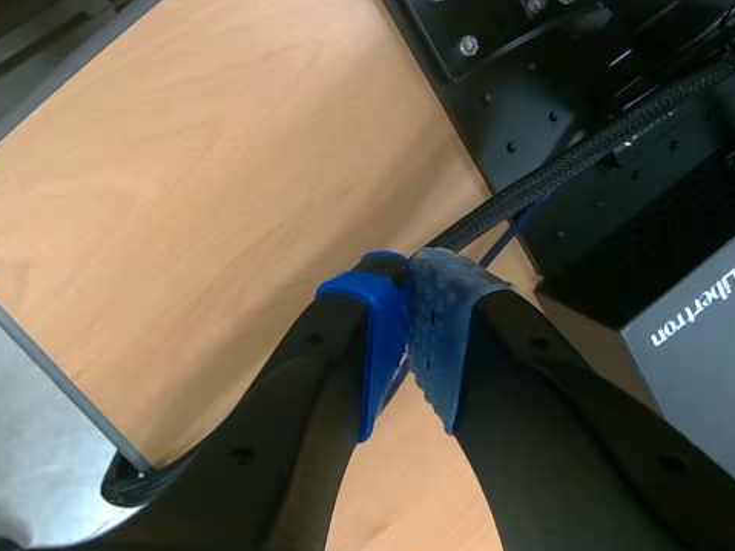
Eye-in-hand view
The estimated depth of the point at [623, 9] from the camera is 10.1 inches.
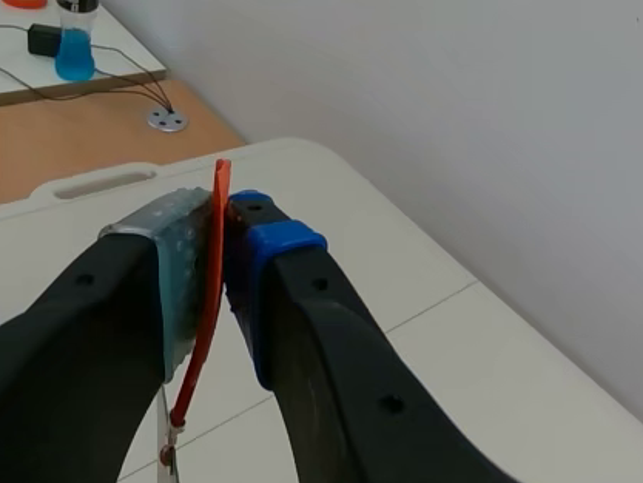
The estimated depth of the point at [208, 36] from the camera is 40.4 inches.
